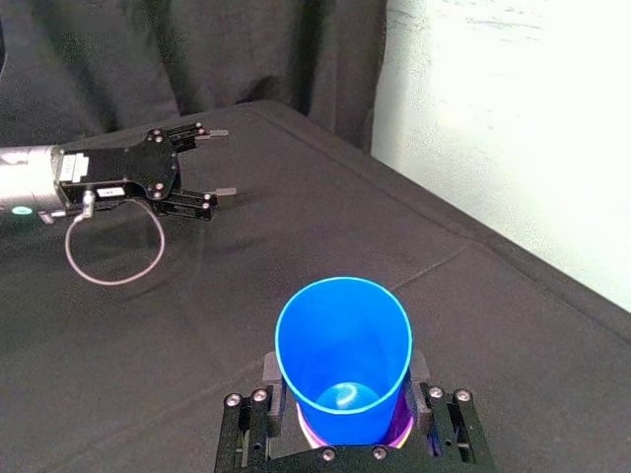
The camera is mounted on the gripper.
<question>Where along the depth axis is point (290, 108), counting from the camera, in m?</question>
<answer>0.787 metres</answer>
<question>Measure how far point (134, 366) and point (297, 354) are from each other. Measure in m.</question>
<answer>0.216 metres</answer>
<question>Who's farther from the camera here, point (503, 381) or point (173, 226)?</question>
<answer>Point (173, 226)</answer>
